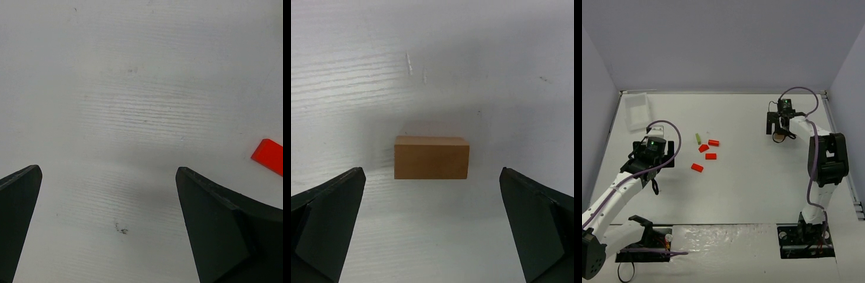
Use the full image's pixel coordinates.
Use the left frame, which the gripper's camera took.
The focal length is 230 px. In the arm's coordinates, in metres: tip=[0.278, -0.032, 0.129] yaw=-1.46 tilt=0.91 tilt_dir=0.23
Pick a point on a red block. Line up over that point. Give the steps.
Red block: at (280, 161)
Spot straight below the gripper: (127, 161)
Error right in the picture ~ 0.154 m
Error up in the picture ~ 0.004 m
Picture right, in the arm's axes = (cos(yaw), sin(yaw)) = (cos(-1.46), sin(-1.46)) = (0.111, -0.994)
Picture up, in the arm's axes = (-sin(yaw), cos(yaw)) = (0.994, 0.111)
Move = error right * picture right + error up * picture up = 0.154 * (0.111, -0.994) + 0.004 * (0.994, 0.111) = (0.021, -0.153) m
Target = tip + move = (0.278, -0.032) + (0.021, -0.153) = (0.299, -0.185) m
Length of the move = sqrt(0.021**2 + (-0.153)**2) = 0.154 m
Already lined up (within 0.02 m)? 0.154 >= 0.02, so no
